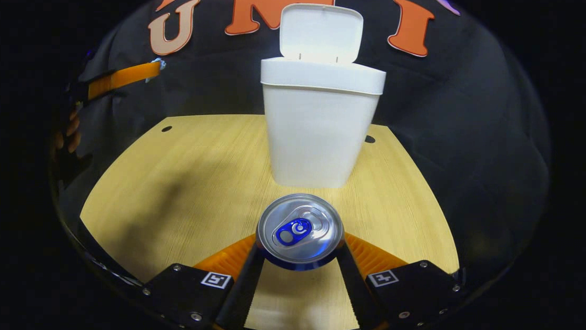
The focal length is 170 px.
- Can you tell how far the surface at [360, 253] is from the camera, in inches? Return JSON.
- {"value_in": 3.7}
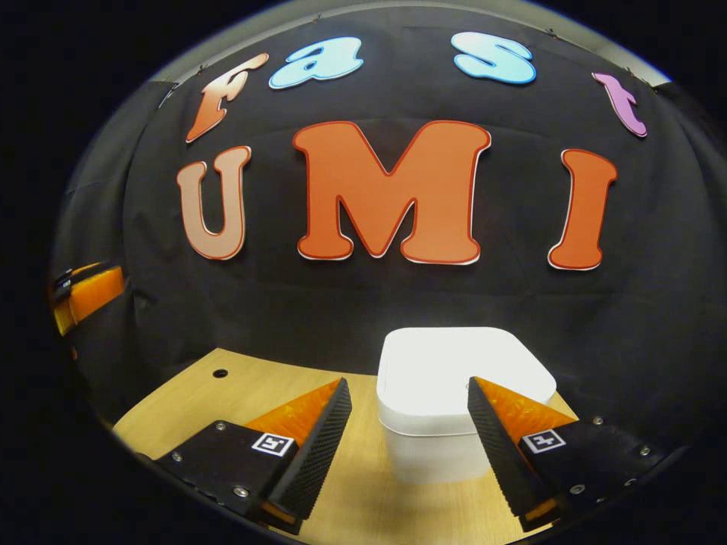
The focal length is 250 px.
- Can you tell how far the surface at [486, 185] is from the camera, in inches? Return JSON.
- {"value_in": 13.9}
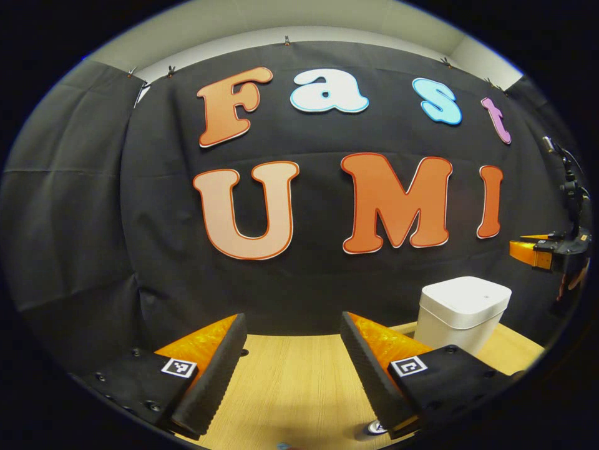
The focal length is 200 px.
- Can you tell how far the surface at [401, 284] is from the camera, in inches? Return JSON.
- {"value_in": 20.7}
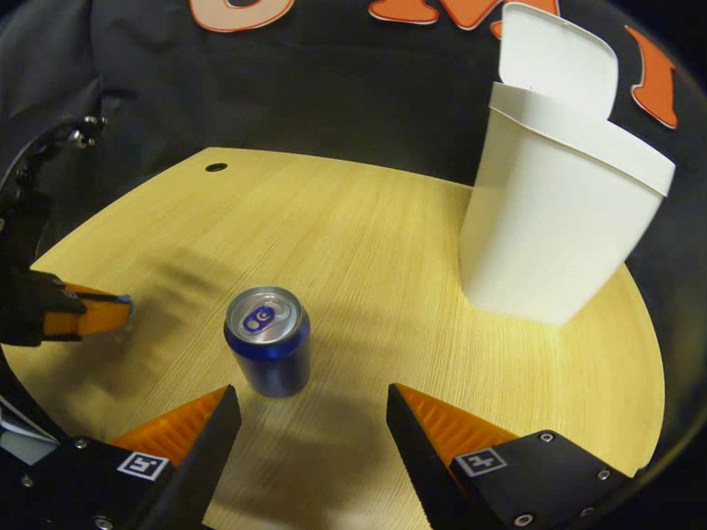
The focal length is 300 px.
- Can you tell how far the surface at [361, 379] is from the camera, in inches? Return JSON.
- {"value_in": 10.1}
